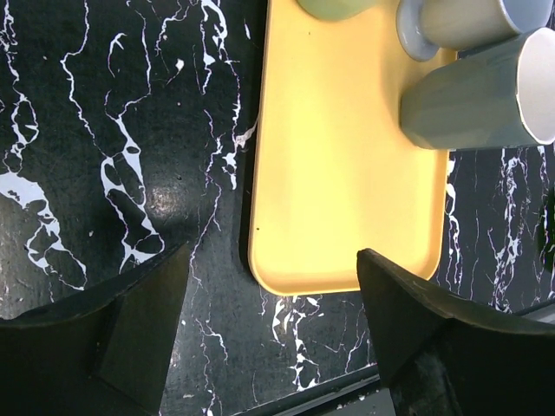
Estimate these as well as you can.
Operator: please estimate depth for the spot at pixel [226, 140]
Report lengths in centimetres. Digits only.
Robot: 24.3
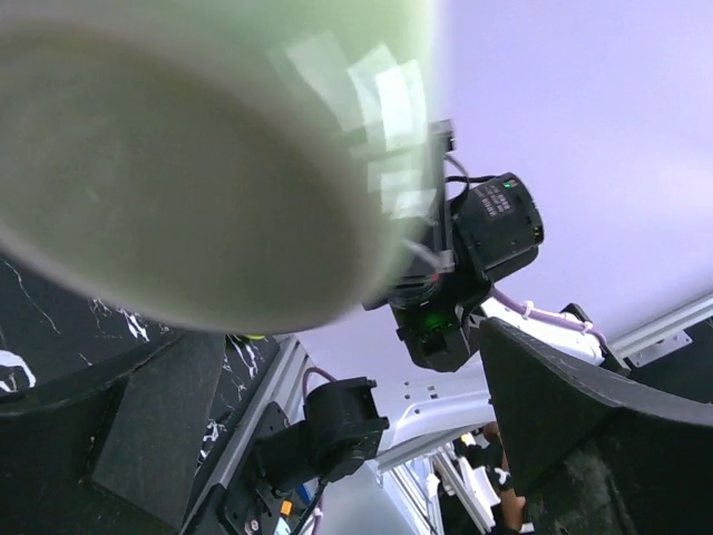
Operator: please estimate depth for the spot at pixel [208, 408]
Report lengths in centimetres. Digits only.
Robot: 13.2
